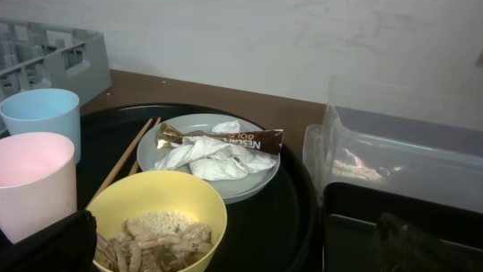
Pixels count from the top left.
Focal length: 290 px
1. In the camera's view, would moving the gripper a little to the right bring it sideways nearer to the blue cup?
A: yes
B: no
B
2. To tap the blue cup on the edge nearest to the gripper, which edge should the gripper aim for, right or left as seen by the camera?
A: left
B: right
B
